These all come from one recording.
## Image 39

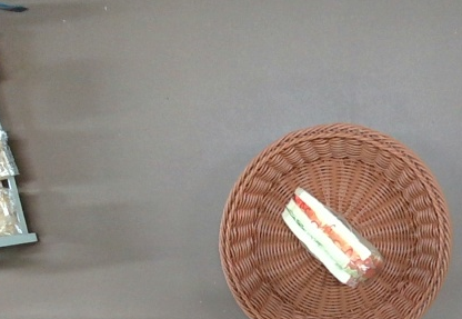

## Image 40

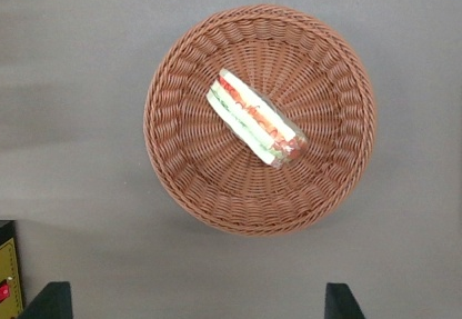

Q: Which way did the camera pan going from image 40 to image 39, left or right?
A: left
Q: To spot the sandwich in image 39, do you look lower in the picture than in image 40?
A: yes
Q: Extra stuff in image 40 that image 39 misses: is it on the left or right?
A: right
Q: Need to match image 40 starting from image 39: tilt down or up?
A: down
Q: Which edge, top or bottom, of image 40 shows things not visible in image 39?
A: bottom
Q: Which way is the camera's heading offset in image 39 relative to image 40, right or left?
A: left
